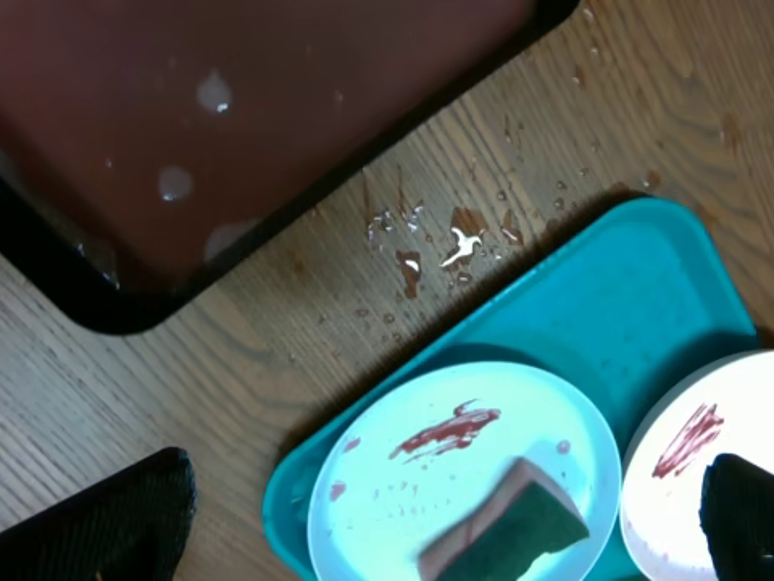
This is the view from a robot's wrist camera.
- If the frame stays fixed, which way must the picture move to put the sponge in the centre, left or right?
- left
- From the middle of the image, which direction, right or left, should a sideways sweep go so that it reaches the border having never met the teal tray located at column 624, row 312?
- left
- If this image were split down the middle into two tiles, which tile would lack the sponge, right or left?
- left
